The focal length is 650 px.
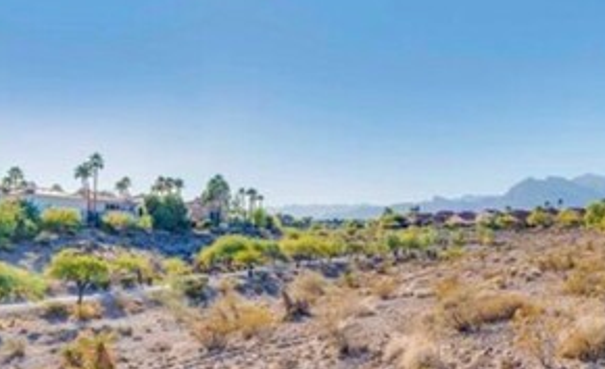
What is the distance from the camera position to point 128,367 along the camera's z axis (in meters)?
15.5

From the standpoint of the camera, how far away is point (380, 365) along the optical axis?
10619 mm

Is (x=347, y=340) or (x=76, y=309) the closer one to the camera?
(x=347, y=340)

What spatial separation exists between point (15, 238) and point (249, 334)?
1808 inches

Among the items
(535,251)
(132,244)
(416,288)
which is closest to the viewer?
(416,288)

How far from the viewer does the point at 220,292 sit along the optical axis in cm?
3455

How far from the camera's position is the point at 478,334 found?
1206cm

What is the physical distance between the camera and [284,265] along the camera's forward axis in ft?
161

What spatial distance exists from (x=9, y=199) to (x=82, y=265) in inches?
2060

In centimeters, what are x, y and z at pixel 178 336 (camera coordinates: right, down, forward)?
(-417, 521, 2199)

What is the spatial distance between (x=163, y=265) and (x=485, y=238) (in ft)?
94.8

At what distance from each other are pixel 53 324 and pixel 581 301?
2298cm

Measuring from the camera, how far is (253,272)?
44162 millimetres

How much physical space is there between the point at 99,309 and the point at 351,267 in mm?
17269

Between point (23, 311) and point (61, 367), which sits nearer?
point (61, 367)

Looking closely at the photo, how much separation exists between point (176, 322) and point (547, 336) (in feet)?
62.1

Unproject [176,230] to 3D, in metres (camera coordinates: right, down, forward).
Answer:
(-13.98, 5.32, 73.28)

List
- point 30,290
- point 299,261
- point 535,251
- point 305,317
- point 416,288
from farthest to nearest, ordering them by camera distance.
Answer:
point 299,261 → point 535,251 → point 30,290 → point 416,288 → point 305,317

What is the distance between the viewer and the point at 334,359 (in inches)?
461

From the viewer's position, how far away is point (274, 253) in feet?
171

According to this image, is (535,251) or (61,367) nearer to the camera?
(61,367)

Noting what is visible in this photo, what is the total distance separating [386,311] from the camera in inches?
729

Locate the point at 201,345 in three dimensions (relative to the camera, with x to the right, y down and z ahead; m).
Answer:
(-2.69, 4.35, 17.38)
